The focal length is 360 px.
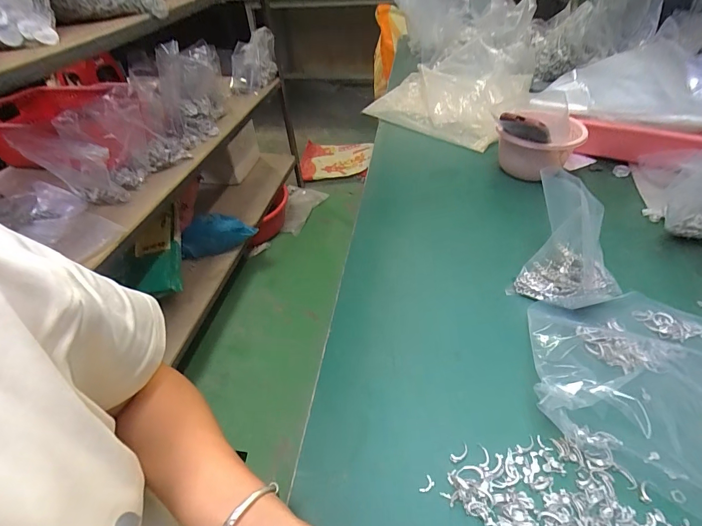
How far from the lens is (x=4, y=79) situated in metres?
0.556

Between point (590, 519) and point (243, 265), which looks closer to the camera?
point (590, 519)

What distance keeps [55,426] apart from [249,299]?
1.300 m

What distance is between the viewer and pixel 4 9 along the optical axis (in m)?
0.613

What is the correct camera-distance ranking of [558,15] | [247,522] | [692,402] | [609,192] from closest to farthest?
[247,522] → [692,402] → [609,192] → [558,15]

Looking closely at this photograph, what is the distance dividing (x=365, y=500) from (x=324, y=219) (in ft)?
5.114

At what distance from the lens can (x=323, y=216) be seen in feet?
6.051

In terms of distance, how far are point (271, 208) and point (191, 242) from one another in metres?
0.414

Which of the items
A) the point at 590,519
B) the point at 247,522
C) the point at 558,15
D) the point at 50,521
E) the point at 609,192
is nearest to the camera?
the point at 50,521

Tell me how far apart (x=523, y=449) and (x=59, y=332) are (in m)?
0.380

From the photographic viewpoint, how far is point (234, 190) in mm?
1665

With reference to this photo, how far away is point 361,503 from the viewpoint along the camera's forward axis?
1.056ft

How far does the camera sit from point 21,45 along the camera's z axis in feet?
2.062

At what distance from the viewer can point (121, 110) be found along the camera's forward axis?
898 mm

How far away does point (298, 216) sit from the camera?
186.0 centimetres

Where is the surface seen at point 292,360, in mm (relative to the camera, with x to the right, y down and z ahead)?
(-205, 343, 1281)

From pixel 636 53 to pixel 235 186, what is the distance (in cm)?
145.1

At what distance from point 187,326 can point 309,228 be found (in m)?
0.774

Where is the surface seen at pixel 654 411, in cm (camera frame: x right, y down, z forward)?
(30.4, 14.9, 36.5)

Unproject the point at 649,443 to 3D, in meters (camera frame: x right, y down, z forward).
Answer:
(0.281, 0.170, 0.343)

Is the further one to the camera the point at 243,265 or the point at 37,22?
the point at 243,265

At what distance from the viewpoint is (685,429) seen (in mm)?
348
